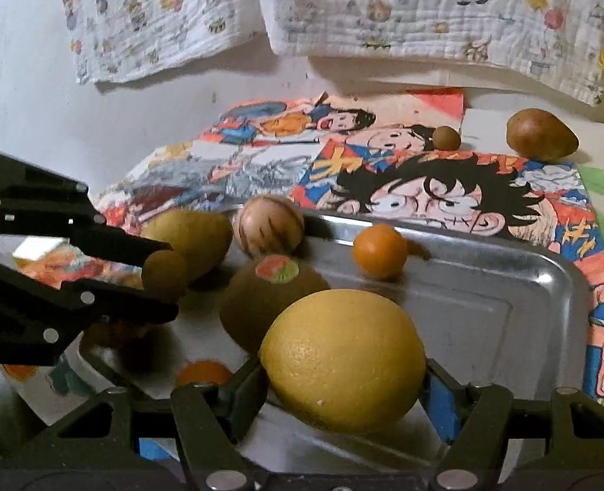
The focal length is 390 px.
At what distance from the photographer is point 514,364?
0.172 meters

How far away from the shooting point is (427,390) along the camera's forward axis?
11.7 centimetres

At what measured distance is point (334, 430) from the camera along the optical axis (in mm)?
117

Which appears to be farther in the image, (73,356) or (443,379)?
(73,356)

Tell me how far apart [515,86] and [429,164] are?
0.669 ft

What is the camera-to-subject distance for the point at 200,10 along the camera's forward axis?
1.705 ft

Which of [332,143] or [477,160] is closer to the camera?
[477,160]

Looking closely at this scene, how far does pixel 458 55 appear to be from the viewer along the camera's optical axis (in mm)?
413

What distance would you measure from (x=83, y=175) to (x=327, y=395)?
109.6cm

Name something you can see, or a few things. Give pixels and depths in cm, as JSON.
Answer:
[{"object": "tray", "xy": [522, 278], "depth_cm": 21.5}, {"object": "sticker", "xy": [275, 268], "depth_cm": 19.8}, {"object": "tiny brown fruit", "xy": [446, 138], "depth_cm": 37.1}, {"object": "brown pear-shaped fruit", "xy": [541, 134], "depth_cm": 30.9}, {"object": "large yellow citrus", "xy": [343, 357], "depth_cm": 11.6}, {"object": "striped beige fruit", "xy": [268, 225], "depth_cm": 26.5}]

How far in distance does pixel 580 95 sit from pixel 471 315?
36.5 cm

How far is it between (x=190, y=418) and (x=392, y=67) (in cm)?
49.7

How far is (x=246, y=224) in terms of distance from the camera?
269 millimetres

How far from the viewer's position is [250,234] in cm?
26.8

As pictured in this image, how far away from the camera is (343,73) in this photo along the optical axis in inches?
19.78

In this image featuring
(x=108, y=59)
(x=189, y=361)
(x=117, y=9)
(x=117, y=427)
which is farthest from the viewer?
(x=108, y=59)

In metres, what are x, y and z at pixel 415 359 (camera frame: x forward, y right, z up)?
(0.120, 0.036, -0.037)

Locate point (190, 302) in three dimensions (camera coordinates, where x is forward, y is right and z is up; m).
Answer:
(0.270, -0.080, -0.039)
